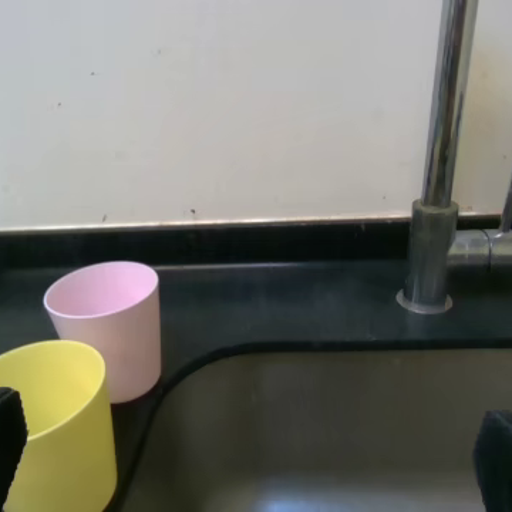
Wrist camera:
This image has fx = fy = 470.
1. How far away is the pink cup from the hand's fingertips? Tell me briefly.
26.1 cm, roughly.
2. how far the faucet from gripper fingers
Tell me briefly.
Something like 33.7 cm.
